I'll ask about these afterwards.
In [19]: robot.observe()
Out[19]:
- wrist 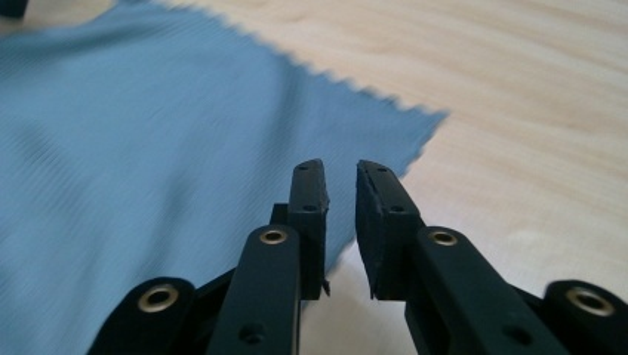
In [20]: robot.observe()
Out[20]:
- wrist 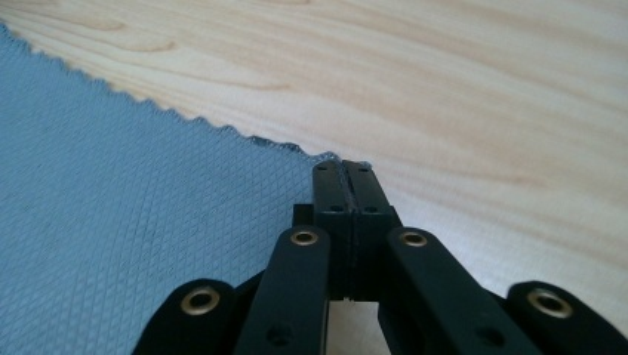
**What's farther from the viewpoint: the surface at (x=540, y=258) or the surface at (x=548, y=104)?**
the surface at (x=548, y=104)

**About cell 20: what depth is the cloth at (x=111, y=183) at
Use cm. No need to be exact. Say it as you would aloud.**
twelve centimetres

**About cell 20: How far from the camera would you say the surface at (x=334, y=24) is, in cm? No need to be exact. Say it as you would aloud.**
seventeen centimetres

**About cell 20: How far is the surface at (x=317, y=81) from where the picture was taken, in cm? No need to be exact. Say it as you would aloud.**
fifteen centimetres

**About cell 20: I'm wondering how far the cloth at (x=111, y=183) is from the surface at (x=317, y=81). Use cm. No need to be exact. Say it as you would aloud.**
ten centimetres

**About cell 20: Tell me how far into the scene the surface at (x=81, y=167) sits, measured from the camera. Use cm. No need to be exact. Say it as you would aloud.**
thirteen centimetres

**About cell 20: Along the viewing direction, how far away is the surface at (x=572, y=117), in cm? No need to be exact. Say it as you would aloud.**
fourteen centimetres

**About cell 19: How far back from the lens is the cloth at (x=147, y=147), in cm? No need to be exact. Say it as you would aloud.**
sixteen centimetres

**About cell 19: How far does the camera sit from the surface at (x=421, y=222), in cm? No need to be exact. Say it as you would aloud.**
eight centimetres

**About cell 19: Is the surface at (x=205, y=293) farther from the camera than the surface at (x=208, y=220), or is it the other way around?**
the surface at (x=208, y=220)

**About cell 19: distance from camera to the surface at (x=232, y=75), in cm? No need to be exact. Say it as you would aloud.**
nineteen centimetres

